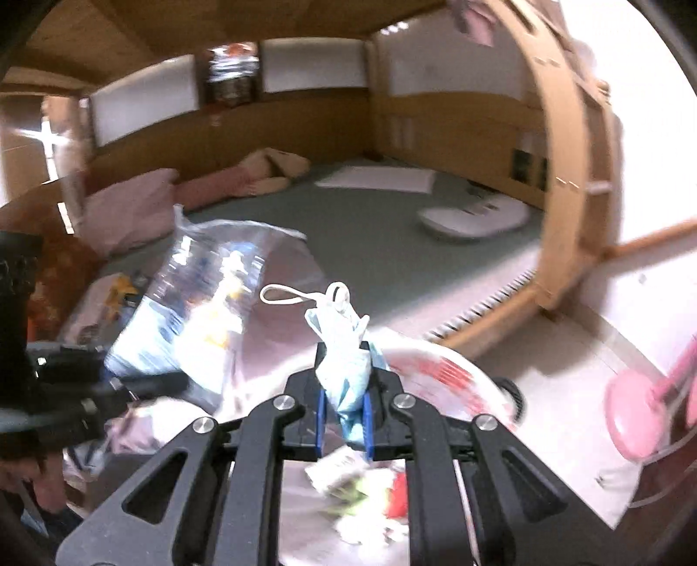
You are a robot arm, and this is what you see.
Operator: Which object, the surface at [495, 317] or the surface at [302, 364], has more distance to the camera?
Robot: That's the surface at [495, 317].
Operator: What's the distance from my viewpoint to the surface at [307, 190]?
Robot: I'd estimate 1131 millimetres.
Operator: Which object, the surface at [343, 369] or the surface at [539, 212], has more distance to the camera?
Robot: Probably the surface at [539, 212].
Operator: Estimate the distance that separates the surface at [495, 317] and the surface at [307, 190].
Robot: That's roughly 936 millimetres.
